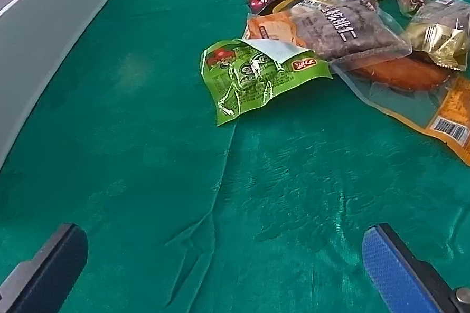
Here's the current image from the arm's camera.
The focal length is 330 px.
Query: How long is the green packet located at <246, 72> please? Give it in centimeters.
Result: 8 cm
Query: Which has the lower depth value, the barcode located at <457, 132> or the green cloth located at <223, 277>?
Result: the green cloth
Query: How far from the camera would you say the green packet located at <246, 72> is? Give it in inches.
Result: 9 in
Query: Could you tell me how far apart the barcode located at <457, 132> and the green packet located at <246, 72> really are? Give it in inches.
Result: 6 in
